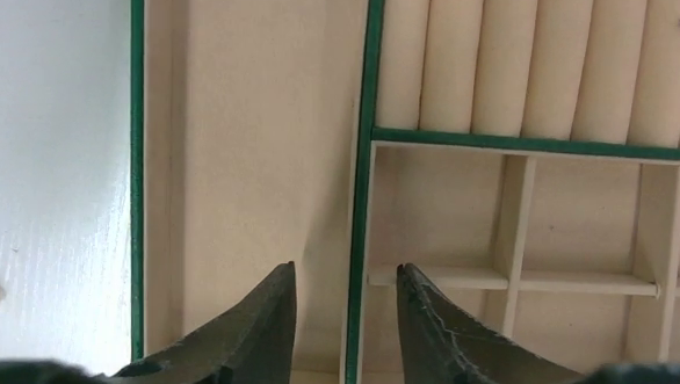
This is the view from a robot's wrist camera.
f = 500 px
Which of pixel (183, 6) and pixel (471, 325) is at the front, depth-wise?
Answer:
Pixel (471, 325) is the nearer one.
Compute the depth of pixel (103, 256) in camera coordinates. Report lengths in centimetres. No need to be exact.
Answer:
Roughly 17 cm from the viewpoint.
Checking: how far is pixel (208, 1) from my camera right now (centimetres)? No need to be exact.
Answer:
Maybe 16 cm.
How far does the camera sit from pixel (360, 8) (centimetres)? No need to be exact.
Answer:
It's 16 cm away.
Find the distance between pixel (428, 369) and the camera. Report lengths in centimetres. No need to be exact.
Answer:
8 cm or so.
